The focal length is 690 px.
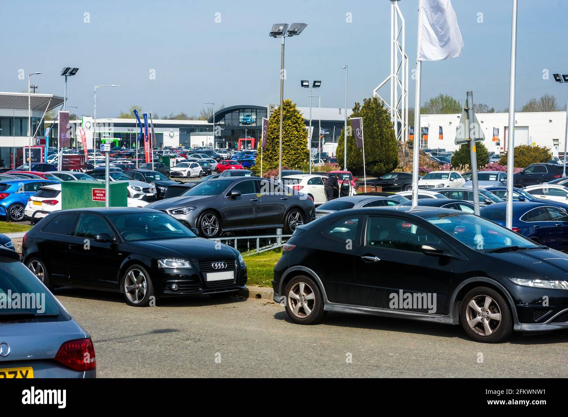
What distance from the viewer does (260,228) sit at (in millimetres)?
17500

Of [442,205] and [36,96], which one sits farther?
[36,96]

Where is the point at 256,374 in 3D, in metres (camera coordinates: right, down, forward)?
(-0.26, 1.58, 6.56)

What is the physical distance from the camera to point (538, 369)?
6645mm

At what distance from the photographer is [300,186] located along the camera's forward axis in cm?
2825

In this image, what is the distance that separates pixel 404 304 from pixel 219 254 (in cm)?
361

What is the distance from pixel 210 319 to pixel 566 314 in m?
4.67

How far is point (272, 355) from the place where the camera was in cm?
742

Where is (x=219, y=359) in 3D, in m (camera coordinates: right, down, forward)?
(-0.68, 1.58, 7.18)

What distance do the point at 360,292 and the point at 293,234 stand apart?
158 cm

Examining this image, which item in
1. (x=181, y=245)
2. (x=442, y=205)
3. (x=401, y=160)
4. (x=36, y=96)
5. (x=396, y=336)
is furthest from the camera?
(x=36, y=96)

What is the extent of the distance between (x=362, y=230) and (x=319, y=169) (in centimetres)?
4655

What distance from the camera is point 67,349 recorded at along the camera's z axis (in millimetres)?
4004

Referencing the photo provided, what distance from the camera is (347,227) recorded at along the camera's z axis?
30.1 feet

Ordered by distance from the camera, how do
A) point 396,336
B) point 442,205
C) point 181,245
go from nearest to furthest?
point 396,336, point 181,245, point 442,205

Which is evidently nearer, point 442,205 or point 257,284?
point 257,284

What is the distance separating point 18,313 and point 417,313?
5299 mm

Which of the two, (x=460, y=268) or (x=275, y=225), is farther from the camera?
(x=275, y=225)

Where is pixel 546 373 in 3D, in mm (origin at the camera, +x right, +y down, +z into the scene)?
(2469, 1549, 6477)

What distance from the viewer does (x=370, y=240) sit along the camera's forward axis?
8.88 metres

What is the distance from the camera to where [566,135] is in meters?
51.3

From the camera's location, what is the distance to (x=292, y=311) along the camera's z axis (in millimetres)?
9438
